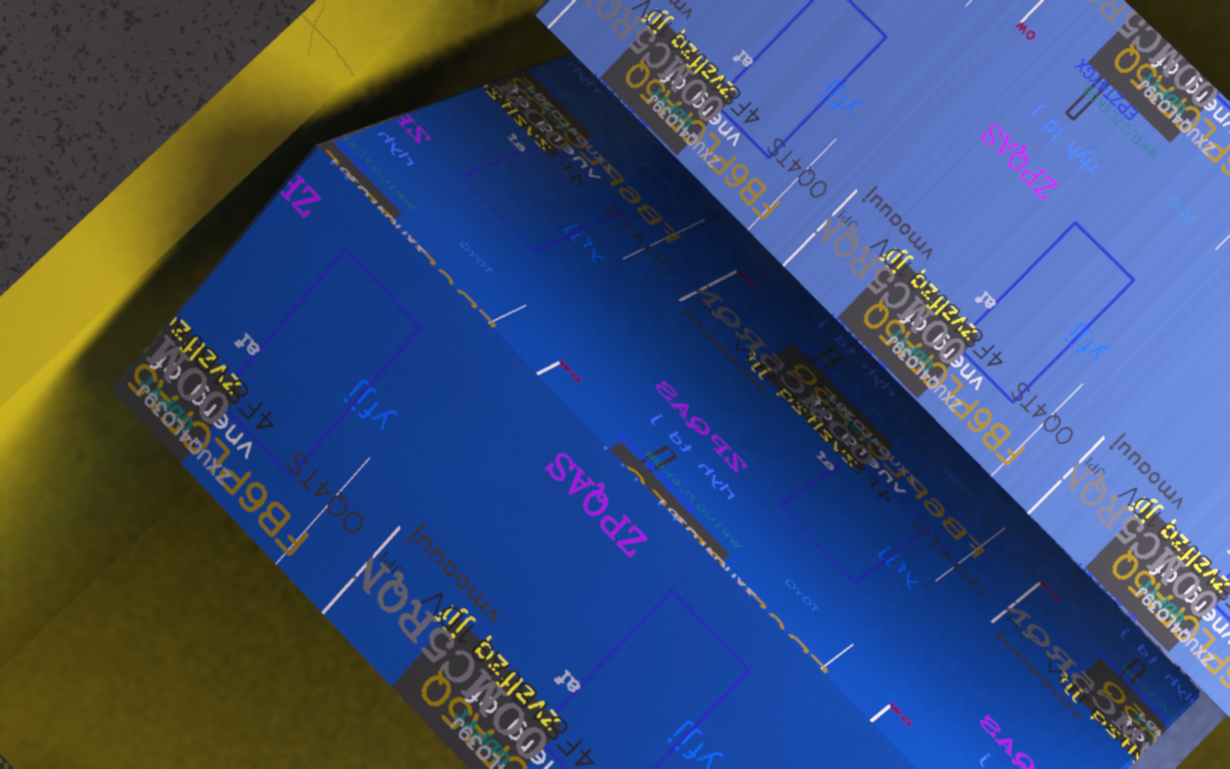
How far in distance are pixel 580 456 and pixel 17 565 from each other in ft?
0.627

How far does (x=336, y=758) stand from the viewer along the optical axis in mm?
933

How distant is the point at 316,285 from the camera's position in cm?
71.1

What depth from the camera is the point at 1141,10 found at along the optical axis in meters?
0.827

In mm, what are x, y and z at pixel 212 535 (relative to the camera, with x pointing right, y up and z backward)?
(-86, -32, -939)

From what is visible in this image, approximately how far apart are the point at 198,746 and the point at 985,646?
253mm

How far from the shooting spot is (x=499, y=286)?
71.2cm

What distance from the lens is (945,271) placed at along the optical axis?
0.683 meters

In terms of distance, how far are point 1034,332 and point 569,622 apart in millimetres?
90

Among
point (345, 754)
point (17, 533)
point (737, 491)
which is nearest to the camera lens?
point (737, 491)

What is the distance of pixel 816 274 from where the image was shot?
2.257 feet

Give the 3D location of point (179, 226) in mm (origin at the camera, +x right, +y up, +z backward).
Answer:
(-72, 26, -728)

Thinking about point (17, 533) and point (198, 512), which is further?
point (198, 512)

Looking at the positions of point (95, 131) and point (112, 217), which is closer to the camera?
point (112, 217)

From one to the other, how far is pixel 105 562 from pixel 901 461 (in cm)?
23.2

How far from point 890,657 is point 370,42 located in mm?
134

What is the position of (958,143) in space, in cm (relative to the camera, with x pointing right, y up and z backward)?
(5.3, 3.7, -68.4)

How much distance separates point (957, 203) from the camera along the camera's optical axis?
0.683 metres

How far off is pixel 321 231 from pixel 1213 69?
19.5 cm

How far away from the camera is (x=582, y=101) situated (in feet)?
2.569

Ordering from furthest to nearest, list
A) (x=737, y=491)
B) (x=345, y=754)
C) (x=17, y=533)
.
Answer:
(x=345, y=754)
(x=17, y=533)
(x=737, y=491)

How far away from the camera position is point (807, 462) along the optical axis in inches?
29.08
